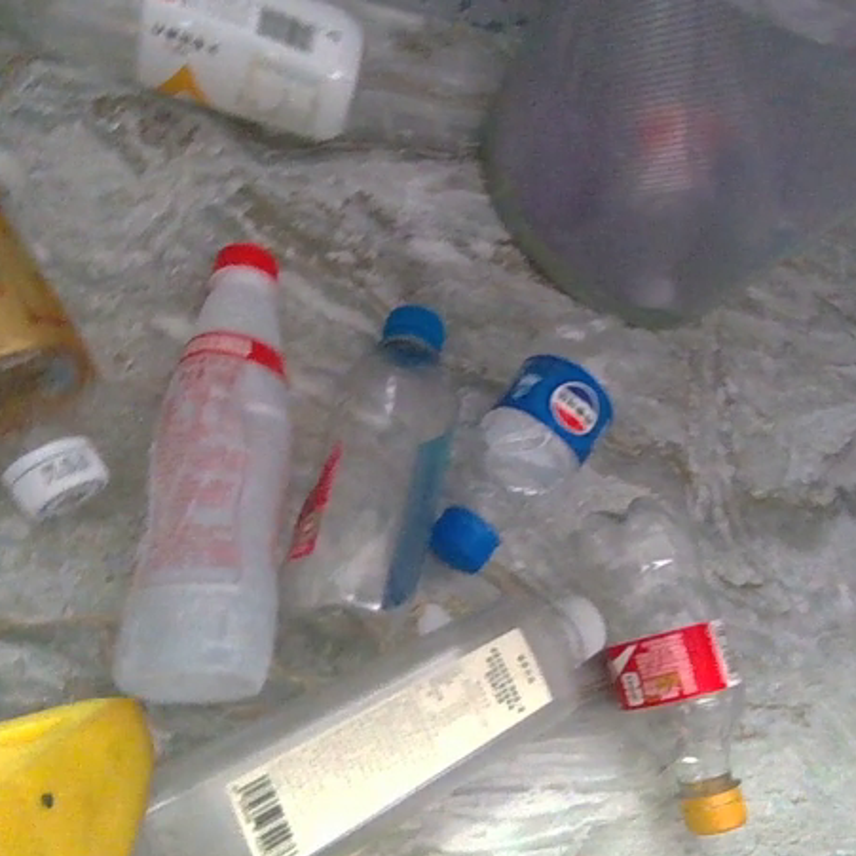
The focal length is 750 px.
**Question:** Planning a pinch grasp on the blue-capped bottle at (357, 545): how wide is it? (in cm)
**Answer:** 5.3 centimeters

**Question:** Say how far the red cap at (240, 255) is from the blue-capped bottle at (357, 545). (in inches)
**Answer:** 6.0 inches

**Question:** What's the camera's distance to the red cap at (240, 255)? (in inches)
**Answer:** 13.6 inches

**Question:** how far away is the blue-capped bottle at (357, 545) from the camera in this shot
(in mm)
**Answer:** 300 millimeters

